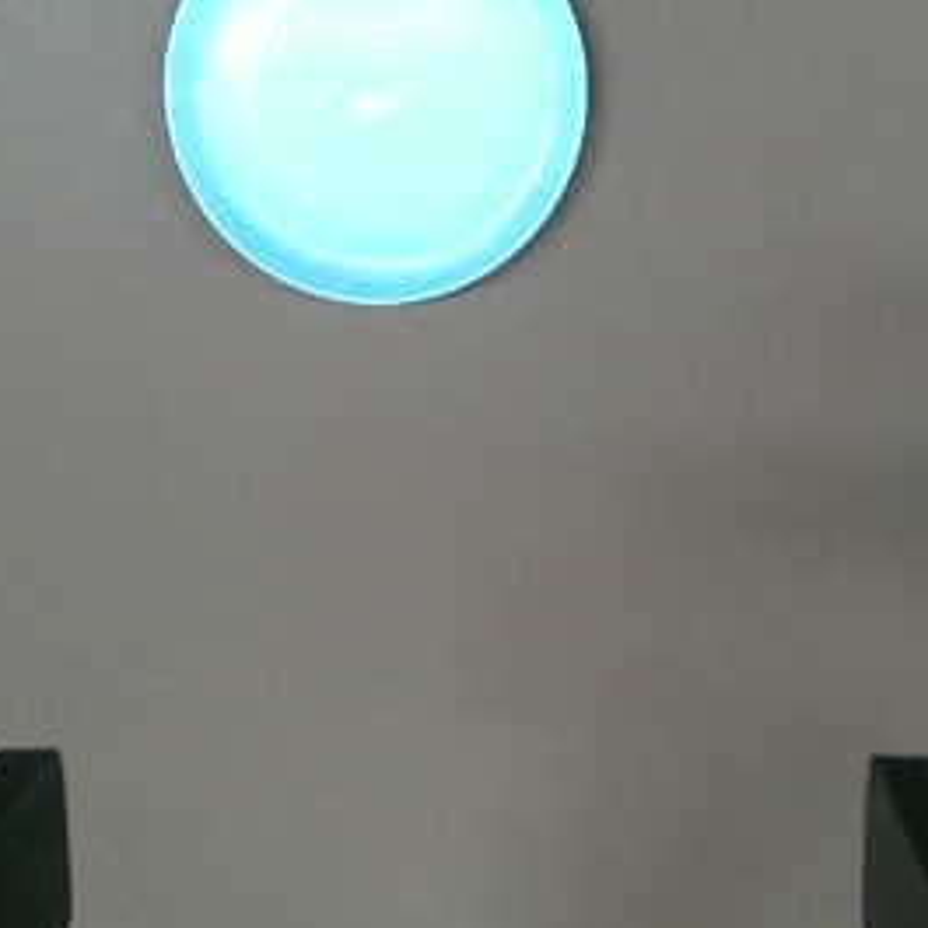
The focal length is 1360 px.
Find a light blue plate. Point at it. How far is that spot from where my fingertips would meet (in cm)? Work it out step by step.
Where the fingertips would meet: at (465, 832), depth ≈ 16.4 cm
Light blue plate: at (372, 50), depth ≈ 59.3 cm
Ahead = object depth − fingertip depth = 59.3 − 16.4 = 42.9 cm
Right of the fingertips ≈ -6.7 cm
Down from the fingertips ≈ -18.0 cm
Straight-line distance = √(ahead² + right² + down²) = √(42.9² + (-6.7)² + (-18.0)²) = 47.0 cm
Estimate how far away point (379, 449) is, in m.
0.63
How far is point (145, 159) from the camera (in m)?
0.61
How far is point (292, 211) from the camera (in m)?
0.61
